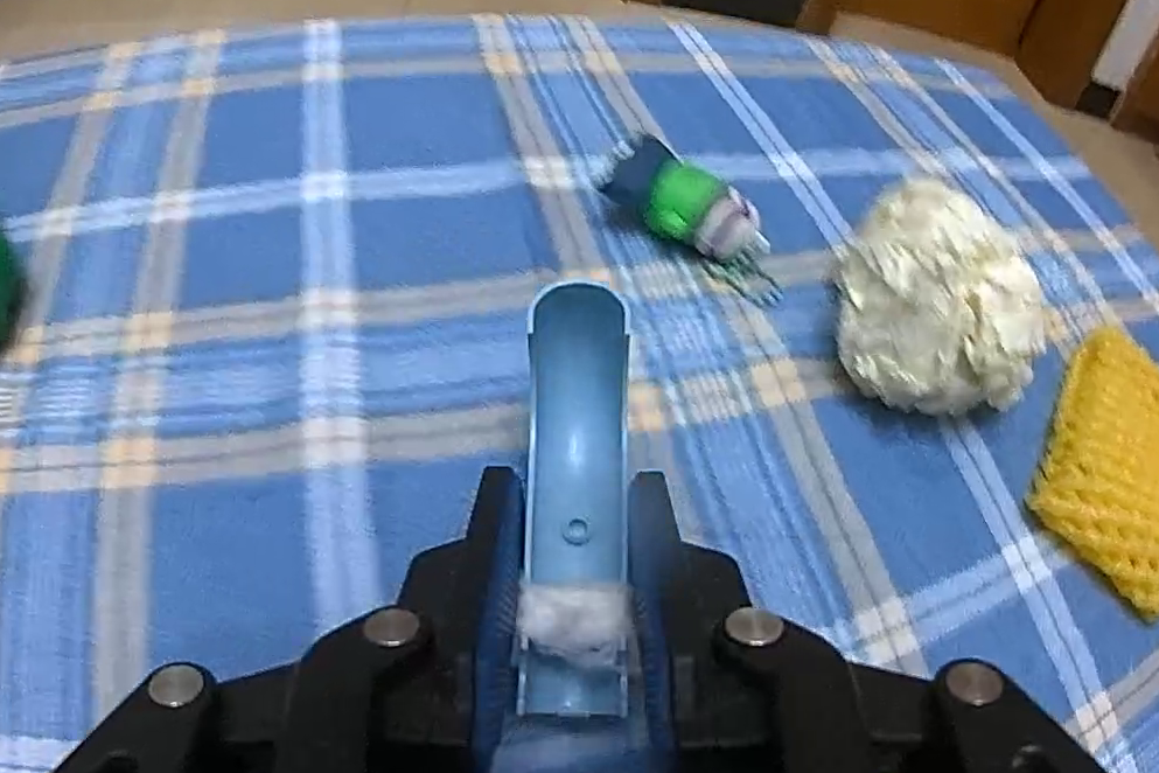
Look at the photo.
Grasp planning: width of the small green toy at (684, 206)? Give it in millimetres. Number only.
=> 21
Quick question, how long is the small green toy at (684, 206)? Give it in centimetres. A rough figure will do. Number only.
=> 5
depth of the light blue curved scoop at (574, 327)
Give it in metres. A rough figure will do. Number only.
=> 0.13
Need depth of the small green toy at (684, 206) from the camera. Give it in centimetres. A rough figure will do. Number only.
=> 19
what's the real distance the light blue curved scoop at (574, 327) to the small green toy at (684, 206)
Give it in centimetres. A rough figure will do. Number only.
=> 8
